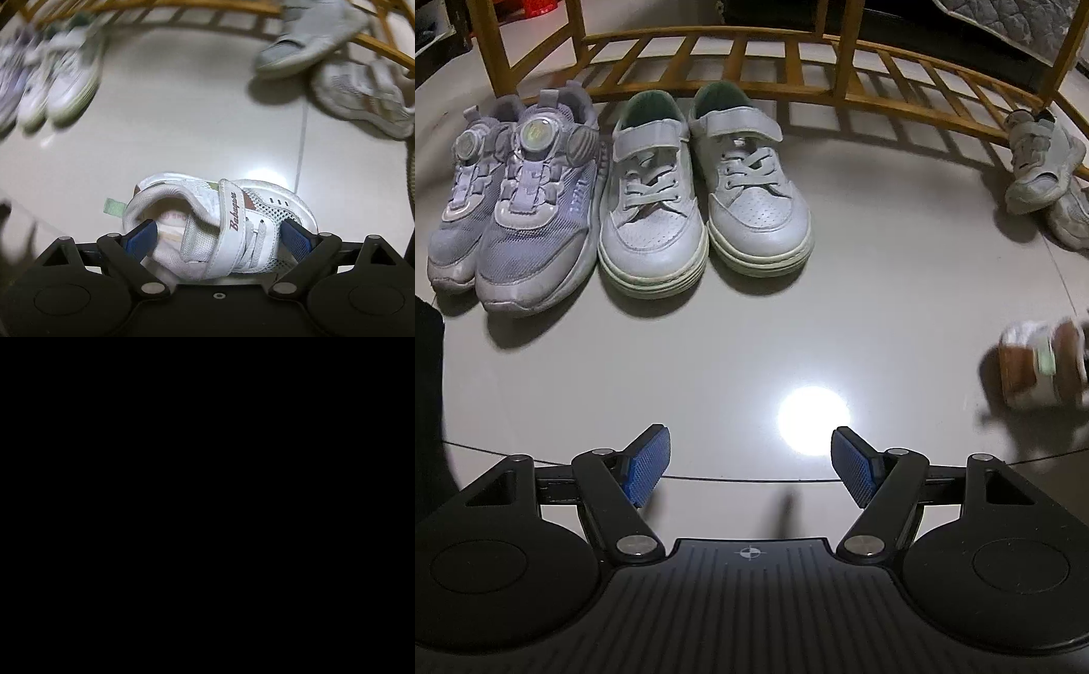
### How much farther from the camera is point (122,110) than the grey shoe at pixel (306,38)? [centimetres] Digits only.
8.3

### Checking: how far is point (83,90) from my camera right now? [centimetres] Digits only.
23.7

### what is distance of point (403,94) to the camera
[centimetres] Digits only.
14.8

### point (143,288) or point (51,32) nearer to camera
point (143,288)

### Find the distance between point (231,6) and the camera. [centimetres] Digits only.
23.2

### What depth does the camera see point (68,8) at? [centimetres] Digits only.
30.4

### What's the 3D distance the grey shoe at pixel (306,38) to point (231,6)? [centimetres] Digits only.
12.6

